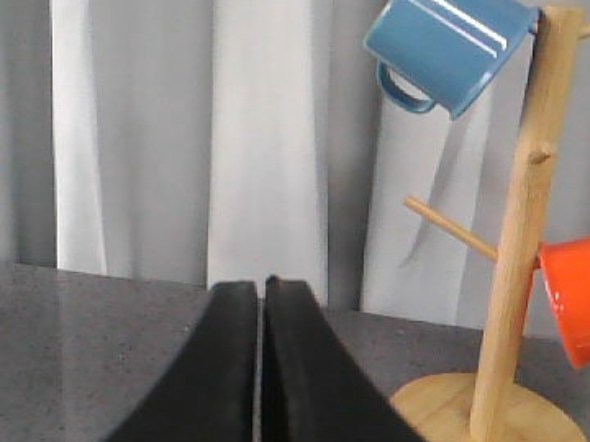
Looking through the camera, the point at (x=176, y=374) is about 0.088m away.
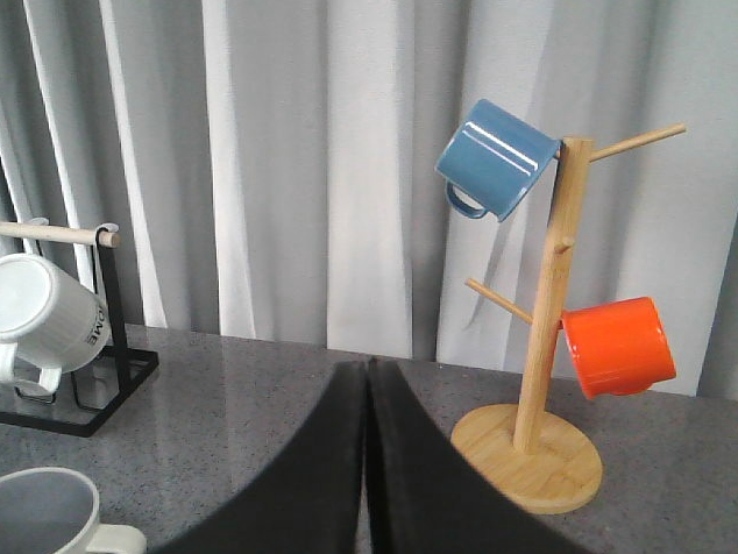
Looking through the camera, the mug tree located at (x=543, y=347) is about 0.476m away.
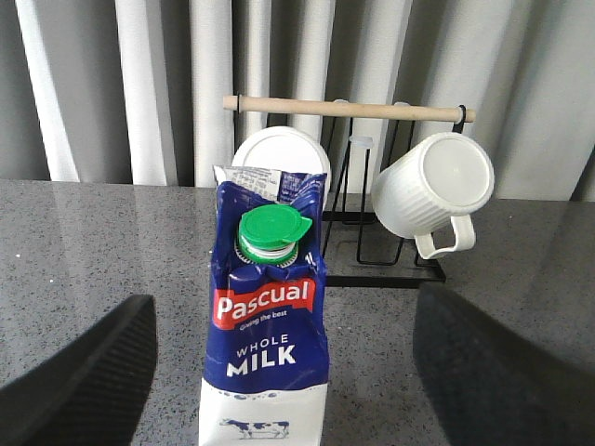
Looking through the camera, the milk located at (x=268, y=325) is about 0.223m away.
